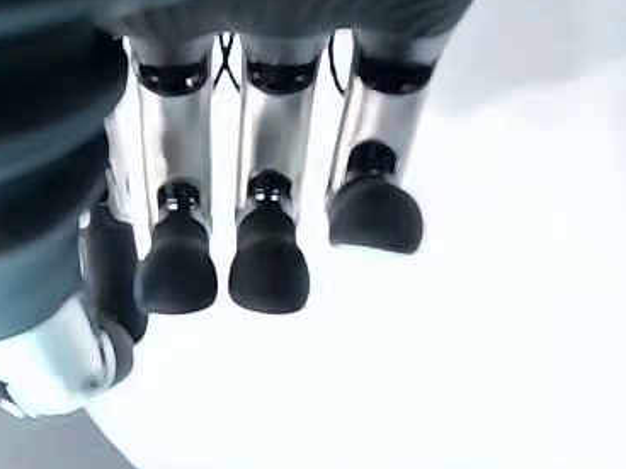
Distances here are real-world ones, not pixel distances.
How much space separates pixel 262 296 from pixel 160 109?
50 mm

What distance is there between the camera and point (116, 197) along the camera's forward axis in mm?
184

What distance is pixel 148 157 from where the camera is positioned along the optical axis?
0.444 feet

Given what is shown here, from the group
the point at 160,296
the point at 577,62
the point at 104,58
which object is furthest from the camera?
the point at 577,62

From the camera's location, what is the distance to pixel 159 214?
0.137m

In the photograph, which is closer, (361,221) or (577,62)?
(361,221)

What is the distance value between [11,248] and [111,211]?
0.321 feet

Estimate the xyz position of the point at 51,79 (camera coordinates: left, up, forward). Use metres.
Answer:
(0.029, 0.018, 0.058)

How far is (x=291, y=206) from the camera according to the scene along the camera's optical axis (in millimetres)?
143

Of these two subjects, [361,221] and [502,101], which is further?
[502,101]

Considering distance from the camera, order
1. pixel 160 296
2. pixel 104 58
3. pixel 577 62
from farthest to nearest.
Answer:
pixel 577 62 > pixel 160 296 > pixel 104 58

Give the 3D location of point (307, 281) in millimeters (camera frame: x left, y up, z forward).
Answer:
(2, -11, 133)

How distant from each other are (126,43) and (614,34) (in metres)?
0.181

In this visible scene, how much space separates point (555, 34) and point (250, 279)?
16.5 centimetres

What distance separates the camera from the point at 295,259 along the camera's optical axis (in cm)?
13.3

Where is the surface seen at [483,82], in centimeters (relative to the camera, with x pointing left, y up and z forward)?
(-6.7, 6.1, 24.9)

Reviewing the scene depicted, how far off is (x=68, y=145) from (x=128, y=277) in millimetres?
101

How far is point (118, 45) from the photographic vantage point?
0.070 meters

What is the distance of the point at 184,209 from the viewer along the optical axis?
13.8 centimetres

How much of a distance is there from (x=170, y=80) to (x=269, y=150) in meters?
0.031

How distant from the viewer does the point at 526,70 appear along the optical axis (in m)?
0.240

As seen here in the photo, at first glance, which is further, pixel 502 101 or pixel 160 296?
pixel 502 101

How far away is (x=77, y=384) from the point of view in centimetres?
11.1
